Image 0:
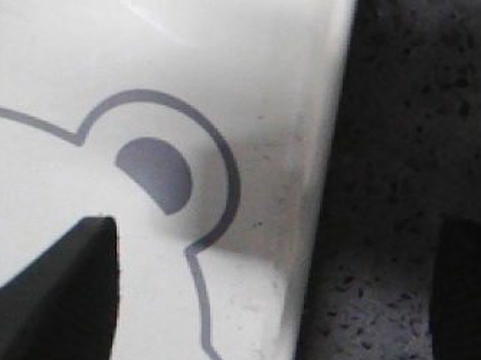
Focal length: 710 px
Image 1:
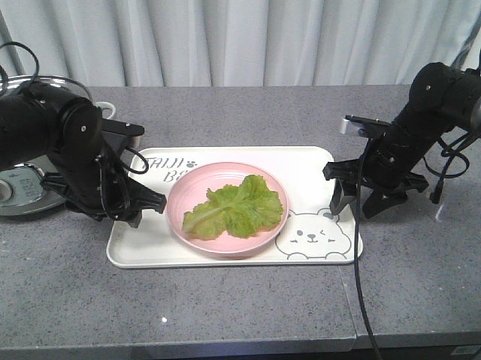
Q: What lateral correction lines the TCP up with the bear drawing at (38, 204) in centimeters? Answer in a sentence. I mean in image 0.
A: The off-center distance of the bear drawing at (38, 204) from the gripper centerline is 5.2 centimetres left.
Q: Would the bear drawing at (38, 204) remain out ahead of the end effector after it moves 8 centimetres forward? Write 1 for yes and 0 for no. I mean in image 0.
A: 0
